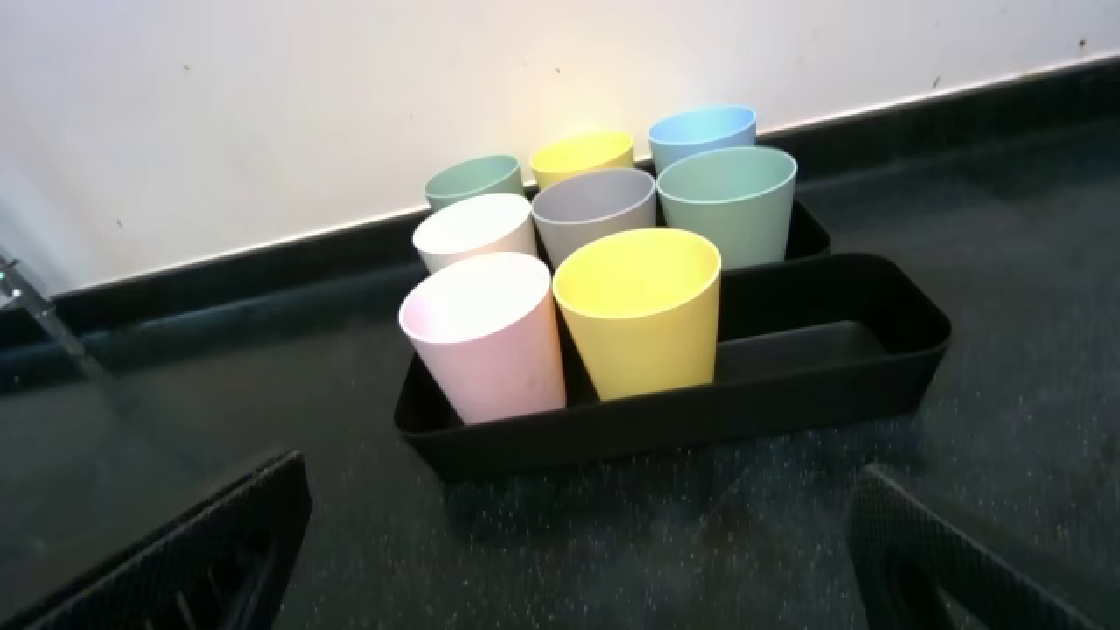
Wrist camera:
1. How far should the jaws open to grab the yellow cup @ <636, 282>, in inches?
2.6 in.
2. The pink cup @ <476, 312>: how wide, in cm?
6.5 cm.
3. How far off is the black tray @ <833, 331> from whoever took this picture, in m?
0.316 m.
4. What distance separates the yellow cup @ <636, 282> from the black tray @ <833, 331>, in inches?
4.6 in.
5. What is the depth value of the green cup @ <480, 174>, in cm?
44.7 cm.
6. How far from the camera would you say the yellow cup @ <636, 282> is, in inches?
11.8 in.
